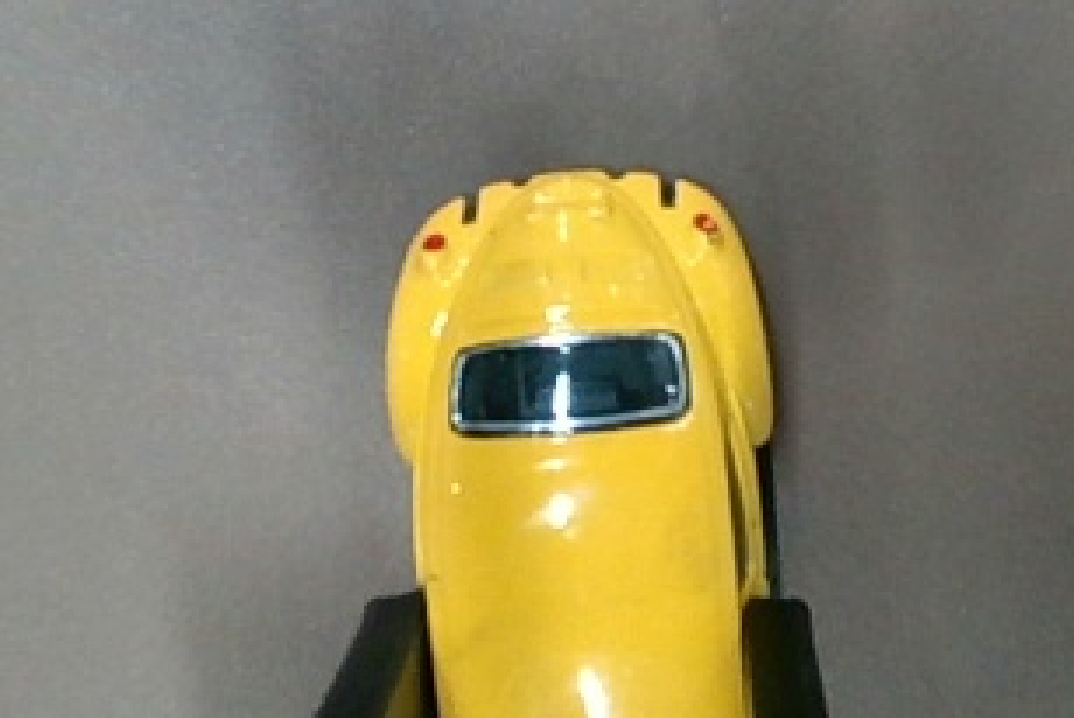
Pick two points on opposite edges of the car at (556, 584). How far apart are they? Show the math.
Actual size ≈ 3.9 cm
Edge pixels: (425, 598), (769, 564)
Size in the image = √((769 − 425)² + (598 − 564)²) = 346 px
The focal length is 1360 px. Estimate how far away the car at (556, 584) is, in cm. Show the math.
Depth = focal length × actual size / size in the image = 1360 × 3.9 / 346 = 15.3 cm
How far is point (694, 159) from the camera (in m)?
0.180
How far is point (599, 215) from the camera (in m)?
0.159
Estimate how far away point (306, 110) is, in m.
0.177
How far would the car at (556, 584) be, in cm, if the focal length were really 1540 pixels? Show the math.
Depth = focal length × actual size / size in the image = 1540 × 3.9 / 346 = 17.4 cm
